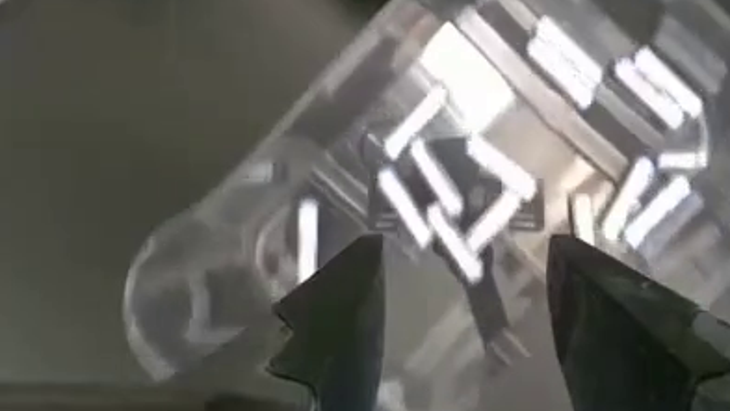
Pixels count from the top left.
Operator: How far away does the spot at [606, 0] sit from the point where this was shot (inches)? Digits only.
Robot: 11.8
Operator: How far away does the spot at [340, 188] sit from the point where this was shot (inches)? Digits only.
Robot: 12.9
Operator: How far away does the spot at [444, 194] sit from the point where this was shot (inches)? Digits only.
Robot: 12.4
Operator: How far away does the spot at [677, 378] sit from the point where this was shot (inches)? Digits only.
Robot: 2.5
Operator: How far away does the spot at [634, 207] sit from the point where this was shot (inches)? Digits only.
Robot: 11.8
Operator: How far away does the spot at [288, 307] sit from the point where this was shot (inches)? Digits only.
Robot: 3.0
